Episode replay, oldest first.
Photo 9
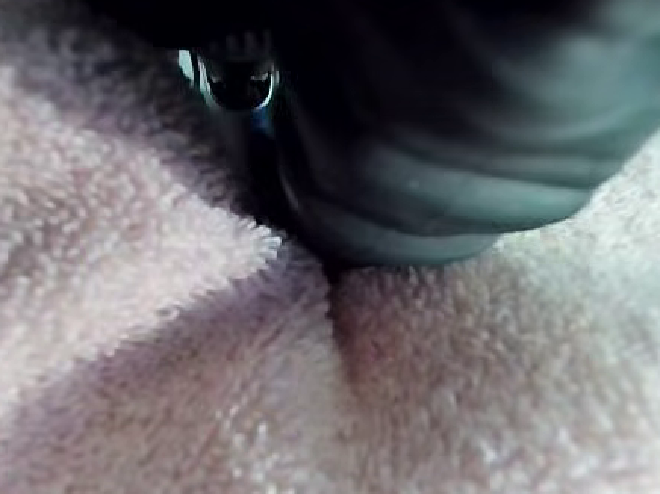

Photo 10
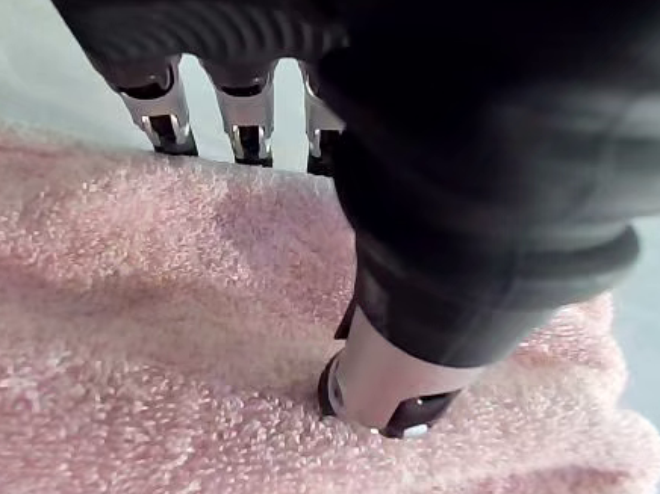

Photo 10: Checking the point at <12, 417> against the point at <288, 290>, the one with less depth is the point at <12, 417>.
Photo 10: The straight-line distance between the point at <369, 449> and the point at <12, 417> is 8 cm.
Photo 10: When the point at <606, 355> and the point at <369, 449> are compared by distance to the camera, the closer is the point at <369, 449>.
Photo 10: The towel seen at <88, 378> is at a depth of 9 cm.
